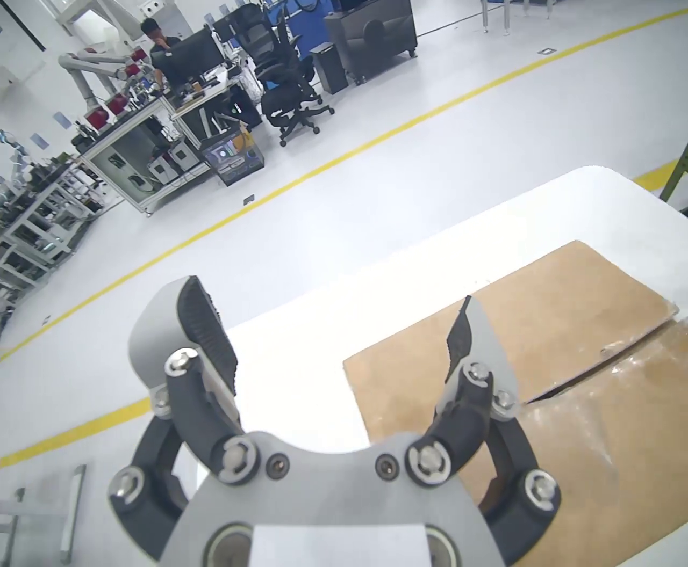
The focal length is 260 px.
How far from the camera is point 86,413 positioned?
158.6 cm

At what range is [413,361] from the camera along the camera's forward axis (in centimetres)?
28.3

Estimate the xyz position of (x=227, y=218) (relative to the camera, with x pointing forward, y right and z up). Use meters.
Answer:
(2.358, -0.998, 0.631)

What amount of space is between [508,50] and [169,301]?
12.180 feet

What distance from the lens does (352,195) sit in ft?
6.117

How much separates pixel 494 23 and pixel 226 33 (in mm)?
3586

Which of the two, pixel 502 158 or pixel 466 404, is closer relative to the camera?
pixel 466 404

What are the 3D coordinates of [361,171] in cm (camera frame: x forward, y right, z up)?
(200.2, 20.8, 90.5)

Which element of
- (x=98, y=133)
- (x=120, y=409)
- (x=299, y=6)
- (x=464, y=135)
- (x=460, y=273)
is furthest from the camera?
(x=299, y=6)

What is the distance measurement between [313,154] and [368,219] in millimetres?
1238

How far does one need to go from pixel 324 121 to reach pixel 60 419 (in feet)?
11.640

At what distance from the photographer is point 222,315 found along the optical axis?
163.4 centimetres

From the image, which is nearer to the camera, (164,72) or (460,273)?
(460,273)

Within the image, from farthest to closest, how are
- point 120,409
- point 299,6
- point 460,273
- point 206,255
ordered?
point 299,6 > point 206,255 > point 120,409 > point 460,273

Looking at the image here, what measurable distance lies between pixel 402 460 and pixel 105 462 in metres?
2.030

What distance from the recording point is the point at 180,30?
4439 millimetres

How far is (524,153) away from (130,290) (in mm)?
3224

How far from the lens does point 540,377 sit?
22.8 centimetres

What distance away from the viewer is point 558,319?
0.247 metres

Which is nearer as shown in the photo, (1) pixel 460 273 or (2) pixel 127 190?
(1) pixel 460 273

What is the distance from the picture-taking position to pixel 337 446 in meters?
0.411

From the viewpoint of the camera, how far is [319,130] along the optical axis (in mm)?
2709

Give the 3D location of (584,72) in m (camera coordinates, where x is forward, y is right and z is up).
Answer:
(1.745, 1.941, 1.668)
